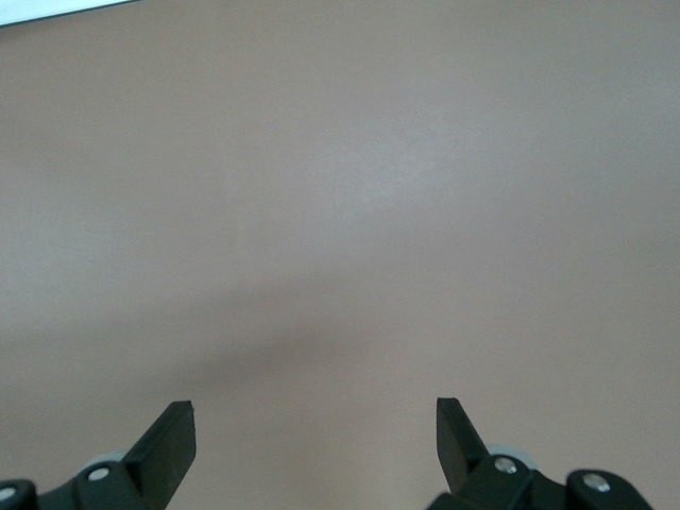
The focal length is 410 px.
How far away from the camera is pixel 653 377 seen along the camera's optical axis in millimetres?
629

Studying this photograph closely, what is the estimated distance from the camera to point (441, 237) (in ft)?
1.997

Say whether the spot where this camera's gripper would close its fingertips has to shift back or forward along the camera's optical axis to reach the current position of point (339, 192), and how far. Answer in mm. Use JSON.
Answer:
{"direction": "forward", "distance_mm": 440}

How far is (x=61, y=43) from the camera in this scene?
582 millimetres

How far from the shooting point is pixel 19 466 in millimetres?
640

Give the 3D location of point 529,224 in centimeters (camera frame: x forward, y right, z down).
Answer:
(60.6, 27.7, -4.7)

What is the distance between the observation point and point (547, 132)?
59.4 cm

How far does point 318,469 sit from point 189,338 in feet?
0.936

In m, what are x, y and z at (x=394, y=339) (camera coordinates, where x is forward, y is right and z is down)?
(0.623, 0.079, 0.125)

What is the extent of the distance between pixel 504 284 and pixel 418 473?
32.5cm

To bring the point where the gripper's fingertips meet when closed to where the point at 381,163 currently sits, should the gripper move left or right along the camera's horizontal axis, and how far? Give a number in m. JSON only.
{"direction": "right", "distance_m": 0.068}

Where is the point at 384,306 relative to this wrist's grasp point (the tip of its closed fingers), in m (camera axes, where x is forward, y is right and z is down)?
(0.455, 0.073, 0.015)

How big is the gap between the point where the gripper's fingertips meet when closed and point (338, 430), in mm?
516

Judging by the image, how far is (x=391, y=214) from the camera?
0.606m

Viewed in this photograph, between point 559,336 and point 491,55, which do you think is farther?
point 559,336

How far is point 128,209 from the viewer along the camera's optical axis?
60.5 cm

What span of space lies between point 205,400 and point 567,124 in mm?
680

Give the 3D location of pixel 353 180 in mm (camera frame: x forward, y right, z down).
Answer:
(602, 15, -112)

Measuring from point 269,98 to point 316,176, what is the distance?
0.428 ft

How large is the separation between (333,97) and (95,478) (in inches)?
22.32

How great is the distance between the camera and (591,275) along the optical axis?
0.613 meters

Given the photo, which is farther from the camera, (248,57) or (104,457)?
(104,457)

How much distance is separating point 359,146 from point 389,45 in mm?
148

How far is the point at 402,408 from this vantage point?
2.075 ft
